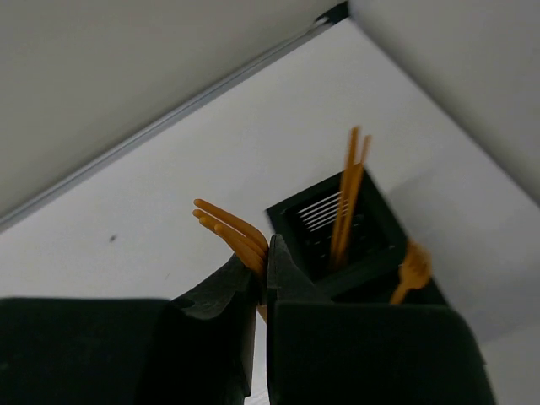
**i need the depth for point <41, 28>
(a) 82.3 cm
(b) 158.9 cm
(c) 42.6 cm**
(c) 42.6 cm

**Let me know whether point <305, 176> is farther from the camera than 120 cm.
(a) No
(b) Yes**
(a) No

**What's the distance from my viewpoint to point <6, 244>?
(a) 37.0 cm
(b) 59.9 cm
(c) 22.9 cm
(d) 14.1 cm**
(b) 59.9 cm

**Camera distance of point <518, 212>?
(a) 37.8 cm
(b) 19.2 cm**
(a) 37.8 cm

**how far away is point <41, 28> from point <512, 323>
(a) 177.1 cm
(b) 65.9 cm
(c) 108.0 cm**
(b) 65.9 cm

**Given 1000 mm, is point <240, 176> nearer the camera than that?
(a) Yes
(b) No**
(a) Yes

